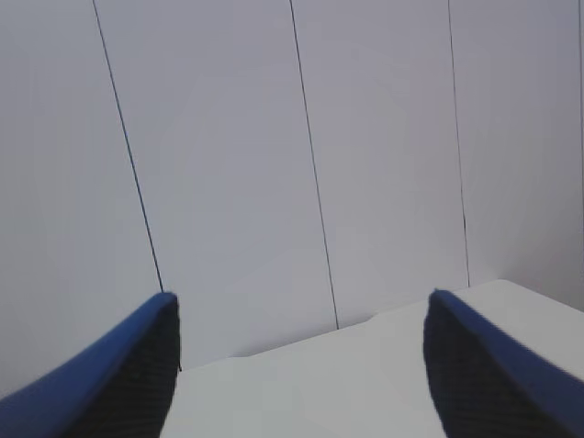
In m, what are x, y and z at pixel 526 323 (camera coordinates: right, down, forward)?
(0.530, 0.236, 1.036)

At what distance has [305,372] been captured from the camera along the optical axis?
0.991 m

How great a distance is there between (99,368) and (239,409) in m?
0.891

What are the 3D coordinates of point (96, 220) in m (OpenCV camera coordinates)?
(-0.408, 0.003, 0.950)

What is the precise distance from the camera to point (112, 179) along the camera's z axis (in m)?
0.940

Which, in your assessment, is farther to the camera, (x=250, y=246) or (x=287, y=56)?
(x=250, y=246)

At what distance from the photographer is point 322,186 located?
108.6 cm

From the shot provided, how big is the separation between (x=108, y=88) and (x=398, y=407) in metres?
0.821

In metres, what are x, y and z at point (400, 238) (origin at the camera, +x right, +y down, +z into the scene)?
(0.284, 0.050, 1.180)

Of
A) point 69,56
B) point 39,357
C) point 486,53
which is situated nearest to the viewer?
point 69,56

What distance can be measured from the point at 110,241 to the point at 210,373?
1.230 ft

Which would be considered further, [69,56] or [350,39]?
[350,39]

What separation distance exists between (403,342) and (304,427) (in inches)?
13.27

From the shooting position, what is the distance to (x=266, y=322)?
3.686 ft

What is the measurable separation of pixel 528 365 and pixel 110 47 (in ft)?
3.159

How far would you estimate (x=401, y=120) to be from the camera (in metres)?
1.107

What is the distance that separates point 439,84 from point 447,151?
0.170 meters

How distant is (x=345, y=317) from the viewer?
1.185m

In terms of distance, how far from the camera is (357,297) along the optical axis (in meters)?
1.183

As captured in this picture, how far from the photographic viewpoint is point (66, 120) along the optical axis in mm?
888

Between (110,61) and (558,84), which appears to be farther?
(558,84)

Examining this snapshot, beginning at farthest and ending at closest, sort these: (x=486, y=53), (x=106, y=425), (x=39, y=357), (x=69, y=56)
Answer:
(x=486, y=53) > (x=39, y=357) > (x=69, y=56) > (x=106, y=425)

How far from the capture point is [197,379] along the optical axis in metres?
1.038
